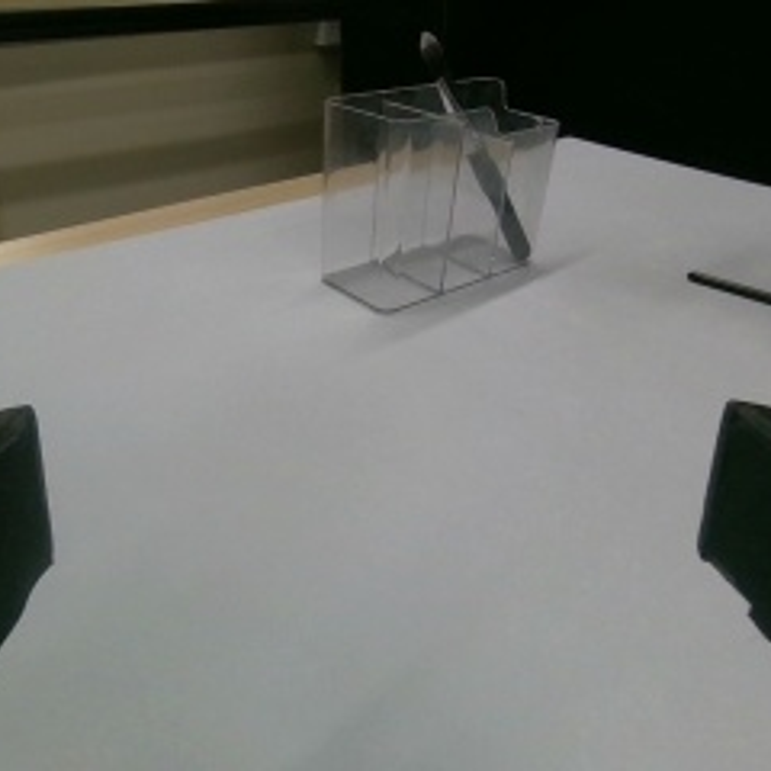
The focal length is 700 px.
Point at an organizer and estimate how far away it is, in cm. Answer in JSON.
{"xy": [435, 171], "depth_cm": 34.4}
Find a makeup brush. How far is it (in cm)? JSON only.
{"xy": [493, 181], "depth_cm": 37.2}
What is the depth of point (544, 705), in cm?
18.6
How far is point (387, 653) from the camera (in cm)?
19.9
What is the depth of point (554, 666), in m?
0.20
